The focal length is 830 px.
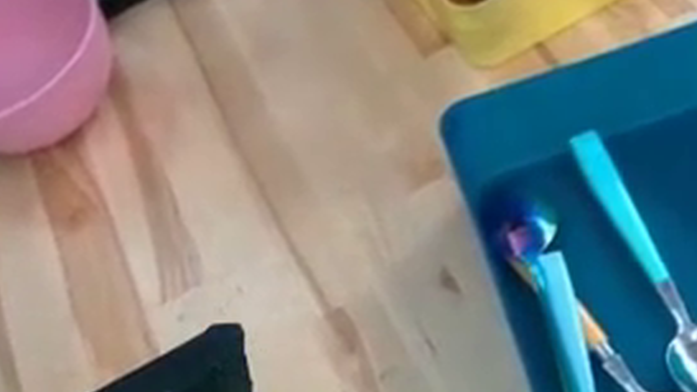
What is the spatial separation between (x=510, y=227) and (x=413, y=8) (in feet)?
0.706

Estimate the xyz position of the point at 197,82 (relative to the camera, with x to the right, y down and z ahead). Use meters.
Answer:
(-0.110, -0.083, 0.636)

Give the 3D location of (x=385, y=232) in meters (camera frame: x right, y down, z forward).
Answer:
(0.024, 0.023, 0.517)

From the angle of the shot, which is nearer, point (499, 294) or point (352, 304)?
point (499, 294)

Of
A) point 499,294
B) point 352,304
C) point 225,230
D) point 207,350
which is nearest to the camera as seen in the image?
point 207,350

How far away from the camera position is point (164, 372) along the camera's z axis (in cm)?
9.1

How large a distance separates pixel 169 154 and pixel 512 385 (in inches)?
11.77

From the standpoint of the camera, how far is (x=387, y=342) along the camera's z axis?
0.476 m

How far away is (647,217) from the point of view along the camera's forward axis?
0.469 meters

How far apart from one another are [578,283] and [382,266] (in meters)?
0.118

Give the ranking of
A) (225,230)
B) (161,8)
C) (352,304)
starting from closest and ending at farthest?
(352,304) < (225,230) < (161,8)

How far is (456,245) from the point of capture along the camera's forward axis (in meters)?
0.497

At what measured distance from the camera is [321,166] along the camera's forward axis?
1.837 feet

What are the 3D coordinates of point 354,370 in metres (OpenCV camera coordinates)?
(0.004, 0.099, 0.471)

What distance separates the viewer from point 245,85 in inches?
24.44

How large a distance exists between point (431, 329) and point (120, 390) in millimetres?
395

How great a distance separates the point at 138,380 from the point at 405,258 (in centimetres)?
41.7

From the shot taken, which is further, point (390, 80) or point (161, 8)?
point (161, 8)

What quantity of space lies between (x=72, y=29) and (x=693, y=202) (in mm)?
454

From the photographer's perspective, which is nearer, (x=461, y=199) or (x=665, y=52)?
(x=665, y=52)

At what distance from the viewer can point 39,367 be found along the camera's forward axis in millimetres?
533

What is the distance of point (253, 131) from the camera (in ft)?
1.950

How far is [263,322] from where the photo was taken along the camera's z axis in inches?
19.94
